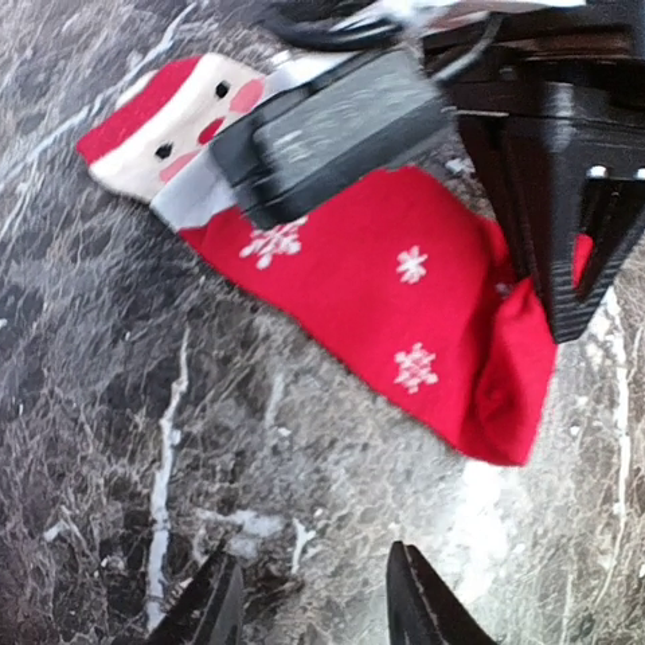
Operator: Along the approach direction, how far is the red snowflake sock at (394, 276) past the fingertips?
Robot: About 9cm
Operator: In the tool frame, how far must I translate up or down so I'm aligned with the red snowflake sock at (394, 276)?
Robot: 4cm up
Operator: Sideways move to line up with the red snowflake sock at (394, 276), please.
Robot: 3cm to the right
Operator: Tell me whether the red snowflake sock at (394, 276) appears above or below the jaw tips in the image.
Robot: Above
